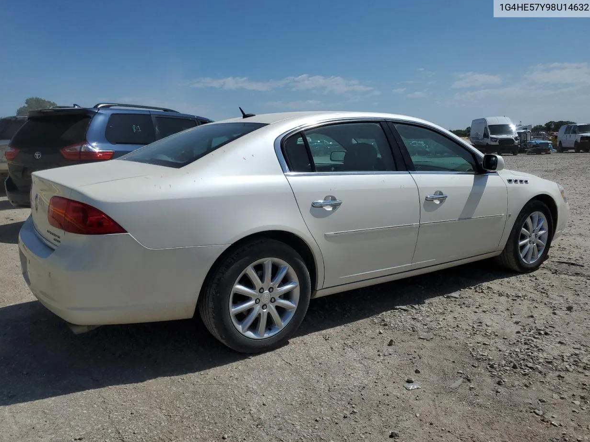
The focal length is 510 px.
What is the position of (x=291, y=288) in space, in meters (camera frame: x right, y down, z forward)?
(-0.02, 0.44, 3.29)

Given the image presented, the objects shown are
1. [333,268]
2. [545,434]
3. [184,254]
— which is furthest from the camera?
[333,268]

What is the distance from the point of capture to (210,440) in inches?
93.1

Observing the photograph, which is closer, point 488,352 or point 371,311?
point 488,352

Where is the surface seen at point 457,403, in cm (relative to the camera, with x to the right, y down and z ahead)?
(86, 97, 268)

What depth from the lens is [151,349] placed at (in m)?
3.30

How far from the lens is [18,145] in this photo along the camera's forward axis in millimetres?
6974

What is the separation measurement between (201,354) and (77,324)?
0.78 meters

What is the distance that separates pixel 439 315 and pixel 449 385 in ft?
3.58

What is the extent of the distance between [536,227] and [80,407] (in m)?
4.31

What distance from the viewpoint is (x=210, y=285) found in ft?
9.85

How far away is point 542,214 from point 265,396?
3613 mm

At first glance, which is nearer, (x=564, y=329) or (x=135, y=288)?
(x=135, y=288)

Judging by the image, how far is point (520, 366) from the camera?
10.1 feet

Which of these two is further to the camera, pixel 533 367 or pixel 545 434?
pixel 533 367

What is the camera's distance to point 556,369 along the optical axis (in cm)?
302

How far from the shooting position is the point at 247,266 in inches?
121

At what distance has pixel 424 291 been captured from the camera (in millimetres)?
4466

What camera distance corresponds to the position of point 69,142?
6554 millimetres

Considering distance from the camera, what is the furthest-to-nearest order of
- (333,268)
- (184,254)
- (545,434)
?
1. (333,268)
2. (184,254)
3. (545,434)

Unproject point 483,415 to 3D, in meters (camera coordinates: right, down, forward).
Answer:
(0.96, 0.99, 2.57)

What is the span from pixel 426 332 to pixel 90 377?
222 centimetres

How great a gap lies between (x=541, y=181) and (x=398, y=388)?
320 centimetres
